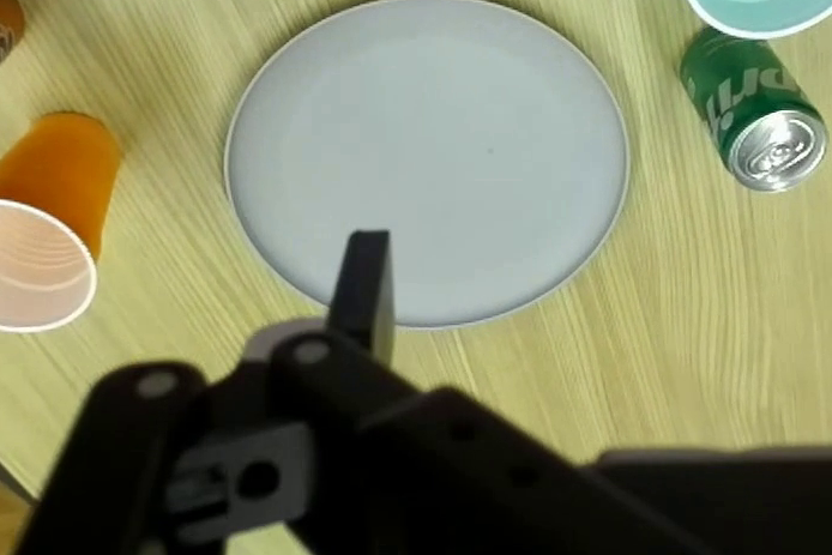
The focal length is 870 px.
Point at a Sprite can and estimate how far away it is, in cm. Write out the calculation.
Pixel: (753, 110)
Edge pixels: (711, 136), (791, 76)
Size in pixels = √((791 − 711)² + (136 − 76)²) = 100 px
Physical size ≈ 5.4 cm
Distance = focal length × physical size ÷ size in pixels = 870 × 5.4 ÷ 100 = 47.0 cm
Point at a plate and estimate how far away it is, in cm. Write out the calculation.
Pixel: (428, 148)
Edge pixels: (240, 100), (616, 216)
Size in pixels = √((616 − 240)² + (216 − 100)²) = 393 px
Physical size ≈ 26.4 cm
Distance = focal length × physical size ÷ size in pixels = 870 × 26.4 ÷ 393 = 58.4 cm
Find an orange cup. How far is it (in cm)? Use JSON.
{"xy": [47, 184], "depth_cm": 47.2}
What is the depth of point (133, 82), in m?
0.543
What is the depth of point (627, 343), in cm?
69.2
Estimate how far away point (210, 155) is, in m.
0.574
